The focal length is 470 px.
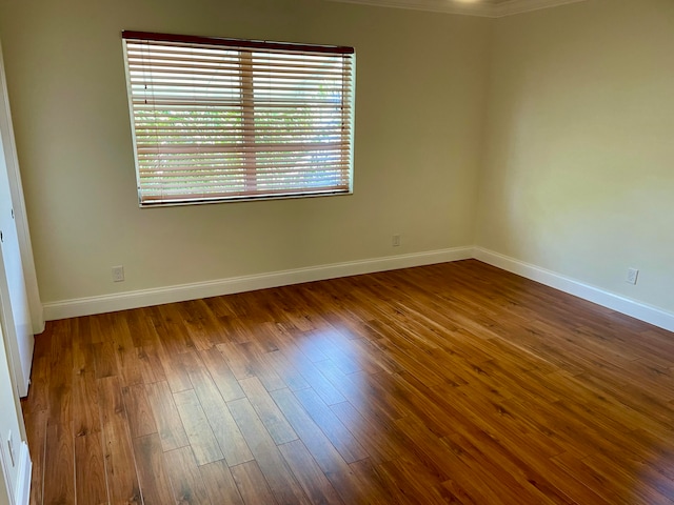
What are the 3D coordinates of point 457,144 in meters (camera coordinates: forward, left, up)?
(4.63, -1.18, 1.06)

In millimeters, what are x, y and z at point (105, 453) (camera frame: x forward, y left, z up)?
(2084, 1022, -892)

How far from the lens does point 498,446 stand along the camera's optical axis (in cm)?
216

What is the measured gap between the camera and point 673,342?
3.18 m

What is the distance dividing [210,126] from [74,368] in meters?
1.93

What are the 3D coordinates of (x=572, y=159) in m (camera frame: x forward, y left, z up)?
(3.90, -1.95, 0.77)

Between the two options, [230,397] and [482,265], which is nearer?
[230,397]

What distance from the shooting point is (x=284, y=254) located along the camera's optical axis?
4.14 metres

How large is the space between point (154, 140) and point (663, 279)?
381 centimetres

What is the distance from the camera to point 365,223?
4426mm

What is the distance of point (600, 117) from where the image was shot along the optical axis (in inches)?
142

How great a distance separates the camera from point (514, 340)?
3205 millimetres

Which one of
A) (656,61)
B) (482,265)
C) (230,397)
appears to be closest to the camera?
(230,397)

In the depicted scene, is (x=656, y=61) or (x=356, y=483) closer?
(x=356, y=483)

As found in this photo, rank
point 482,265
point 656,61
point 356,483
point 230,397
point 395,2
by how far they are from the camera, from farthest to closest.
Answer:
point 482,265 > point 395,2 > point 656,61 > point 230,397 > point 356,483

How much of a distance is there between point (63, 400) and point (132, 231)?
1419 mm

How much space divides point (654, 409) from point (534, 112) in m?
2.68

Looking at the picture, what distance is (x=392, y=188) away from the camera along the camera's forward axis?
4.44 metres

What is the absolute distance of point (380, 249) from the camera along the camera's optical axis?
4.59 m

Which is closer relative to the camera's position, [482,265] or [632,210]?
[632,210]

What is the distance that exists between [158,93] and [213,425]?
7.81 feet

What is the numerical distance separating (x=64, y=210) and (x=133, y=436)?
1.86 metres

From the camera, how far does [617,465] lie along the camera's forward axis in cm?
204
